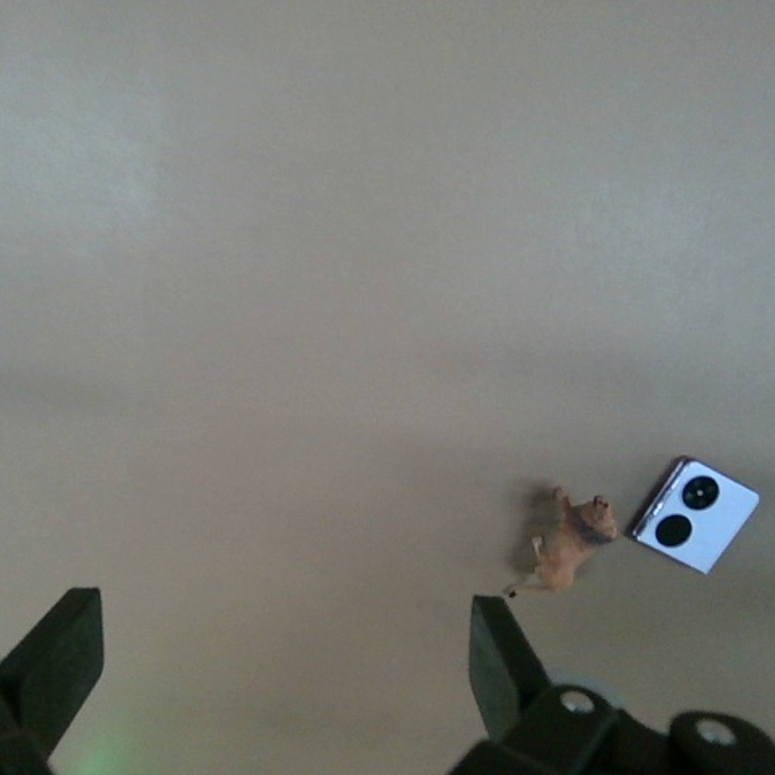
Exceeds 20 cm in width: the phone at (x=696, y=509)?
no

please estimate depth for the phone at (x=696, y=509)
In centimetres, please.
about 53.8 cm

